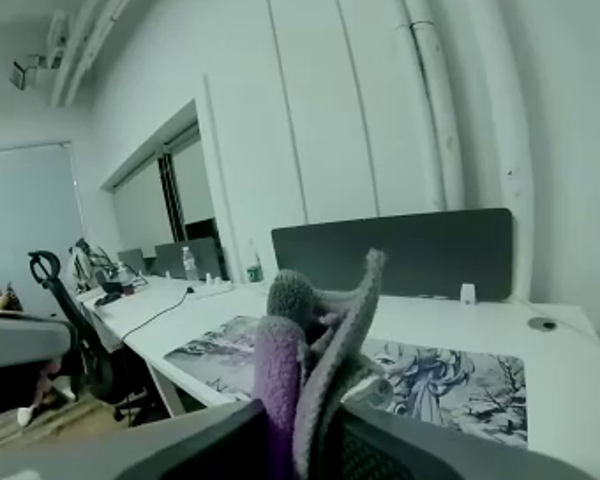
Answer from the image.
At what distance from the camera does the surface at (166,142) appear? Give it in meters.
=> 1.877 meters
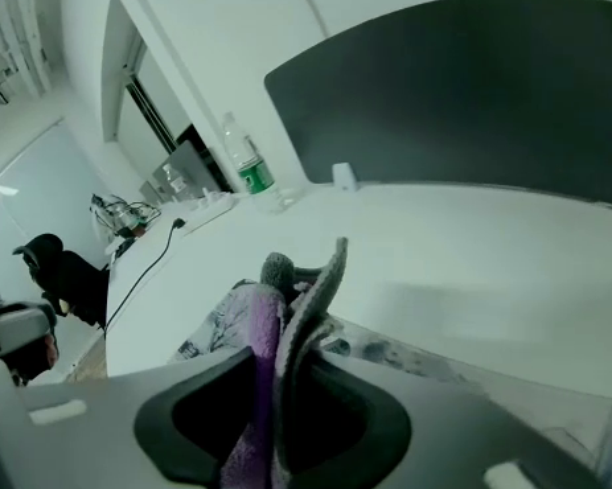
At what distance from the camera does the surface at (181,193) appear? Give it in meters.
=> 0.752 meters
